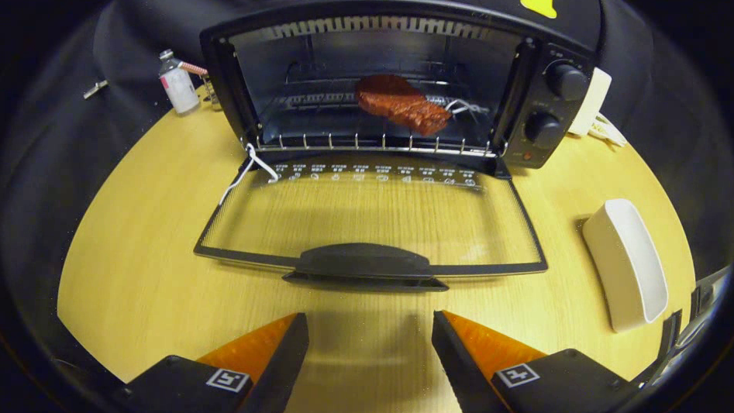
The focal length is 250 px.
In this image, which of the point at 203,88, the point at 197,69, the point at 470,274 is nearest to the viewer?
the point at 470,274

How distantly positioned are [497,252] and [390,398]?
0.159m

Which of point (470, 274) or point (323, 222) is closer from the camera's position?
point (470, 274)

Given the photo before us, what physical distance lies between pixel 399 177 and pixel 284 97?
0.168 m

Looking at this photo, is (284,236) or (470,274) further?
(284,236)

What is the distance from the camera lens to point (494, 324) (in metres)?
0.156

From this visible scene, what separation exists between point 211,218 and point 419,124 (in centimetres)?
22.3

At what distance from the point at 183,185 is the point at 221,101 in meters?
0.165

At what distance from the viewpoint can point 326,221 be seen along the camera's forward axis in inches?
8.68

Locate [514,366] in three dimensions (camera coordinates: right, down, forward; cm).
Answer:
(6.1, 7.4, 7.0)

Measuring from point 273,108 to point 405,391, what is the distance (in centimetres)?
32.4

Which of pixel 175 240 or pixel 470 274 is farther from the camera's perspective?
pixel 175 240

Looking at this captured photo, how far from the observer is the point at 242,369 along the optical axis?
0.242 feet

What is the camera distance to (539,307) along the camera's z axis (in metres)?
0.158

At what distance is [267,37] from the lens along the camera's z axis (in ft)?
0.473

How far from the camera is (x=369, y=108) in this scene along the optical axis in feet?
0.648

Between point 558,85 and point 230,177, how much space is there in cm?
34.9

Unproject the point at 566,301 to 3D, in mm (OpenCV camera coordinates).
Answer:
(177, 94, 156)

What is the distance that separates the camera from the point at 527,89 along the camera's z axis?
15.5 centimetres

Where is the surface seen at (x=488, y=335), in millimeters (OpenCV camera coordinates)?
(62, 74, 102)

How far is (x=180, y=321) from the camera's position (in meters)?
0.168

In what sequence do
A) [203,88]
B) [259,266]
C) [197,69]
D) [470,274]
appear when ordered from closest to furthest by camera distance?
[470,274]
[259,266]
[197,69]
[203,88]

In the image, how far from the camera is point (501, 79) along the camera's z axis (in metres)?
0.175
